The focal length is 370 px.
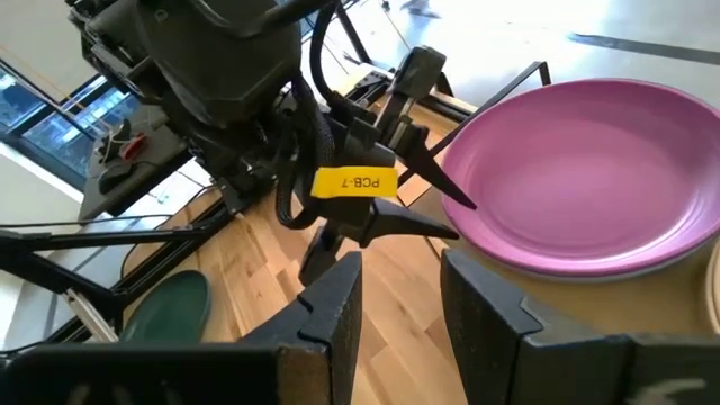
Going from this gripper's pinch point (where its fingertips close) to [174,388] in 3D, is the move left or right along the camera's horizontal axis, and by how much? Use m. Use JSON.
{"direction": "left", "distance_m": 0.030}

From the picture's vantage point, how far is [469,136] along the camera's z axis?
345 millimetres

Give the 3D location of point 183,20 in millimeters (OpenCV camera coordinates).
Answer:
(-81, -80, 159)

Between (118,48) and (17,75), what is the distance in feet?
10.815

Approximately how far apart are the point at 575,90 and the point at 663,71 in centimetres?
173.4

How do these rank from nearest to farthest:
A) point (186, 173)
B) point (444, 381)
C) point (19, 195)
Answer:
point (444, 381) < point (186, 173) < point (19, 195)

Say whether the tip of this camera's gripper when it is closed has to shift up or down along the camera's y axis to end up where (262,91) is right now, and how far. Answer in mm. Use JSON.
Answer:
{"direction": "up", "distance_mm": 71}

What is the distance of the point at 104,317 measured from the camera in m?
0.713

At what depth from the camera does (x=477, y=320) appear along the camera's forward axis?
7.6 cm

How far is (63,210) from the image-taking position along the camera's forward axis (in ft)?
10.382

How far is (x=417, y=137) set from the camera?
0.248m

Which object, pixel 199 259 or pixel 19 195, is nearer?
pixel 199 259

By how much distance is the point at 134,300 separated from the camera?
2.434 feet

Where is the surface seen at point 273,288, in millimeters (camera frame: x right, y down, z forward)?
(-151, 139, 590)

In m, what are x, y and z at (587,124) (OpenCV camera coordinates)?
(0.195, -0.069, 0.319)

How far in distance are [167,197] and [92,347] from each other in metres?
1.070

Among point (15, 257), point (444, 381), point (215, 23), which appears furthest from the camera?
point (15, 257)

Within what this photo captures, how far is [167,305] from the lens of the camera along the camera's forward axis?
2.196 ft

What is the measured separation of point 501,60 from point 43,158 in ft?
12.074

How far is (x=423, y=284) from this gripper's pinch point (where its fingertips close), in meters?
0.382

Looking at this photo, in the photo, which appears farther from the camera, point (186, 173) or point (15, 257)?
point (186, 173)

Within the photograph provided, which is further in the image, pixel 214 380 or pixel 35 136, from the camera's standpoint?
pixel 35 136

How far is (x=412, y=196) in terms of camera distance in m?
0.558

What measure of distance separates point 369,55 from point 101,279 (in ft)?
8.268

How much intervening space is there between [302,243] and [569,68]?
6.044ft

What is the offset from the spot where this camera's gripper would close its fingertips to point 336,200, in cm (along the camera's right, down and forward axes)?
(-2.9, -2.0, 11.3)

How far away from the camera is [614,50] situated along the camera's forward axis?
1.786 meters
